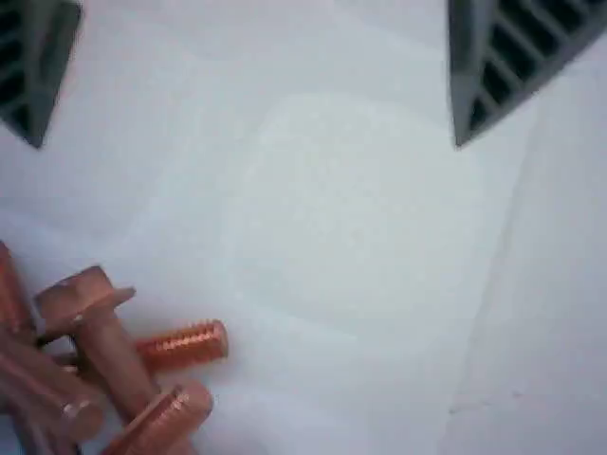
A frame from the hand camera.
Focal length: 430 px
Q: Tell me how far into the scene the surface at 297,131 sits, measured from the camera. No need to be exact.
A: 21 centimeters
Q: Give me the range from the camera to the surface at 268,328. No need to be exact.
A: 22 centimeters
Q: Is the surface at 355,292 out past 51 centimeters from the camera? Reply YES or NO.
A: NO
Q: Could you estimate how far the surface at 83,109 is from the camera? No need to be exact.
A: 21 centimeters
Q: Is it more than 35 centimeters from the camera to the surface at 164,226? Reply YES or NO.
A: NO
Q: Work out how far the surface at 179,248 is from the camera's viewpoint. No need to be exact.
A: 22 centimeters
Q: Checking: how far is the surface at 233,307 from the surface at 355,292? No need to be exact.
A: 6 centimeters
